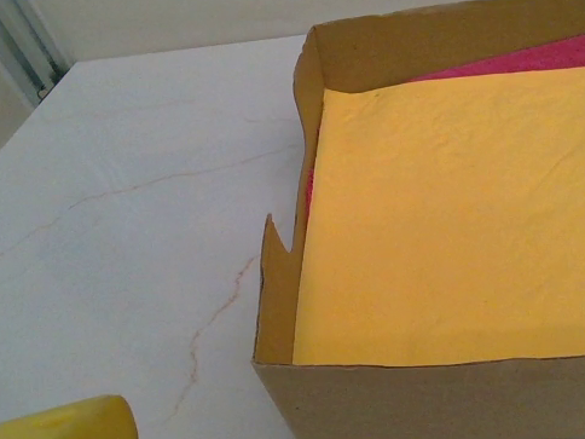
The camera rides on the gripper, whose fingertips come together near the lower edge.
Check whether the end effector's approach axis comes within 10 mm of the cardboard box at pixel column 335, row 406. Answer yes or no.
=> no
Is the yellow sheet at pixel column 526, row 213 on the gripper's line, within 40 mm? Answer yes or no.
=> no
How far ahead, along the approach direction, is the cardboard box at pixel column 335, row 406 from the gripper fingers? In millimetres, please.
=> Roughly 27 mm ahead of the tips.
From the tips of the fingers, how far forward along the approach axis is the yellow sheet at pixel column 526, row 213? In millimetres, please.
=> Something like 119 mm.
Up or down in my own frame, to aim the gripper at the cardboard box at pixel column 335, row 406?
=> Move down.
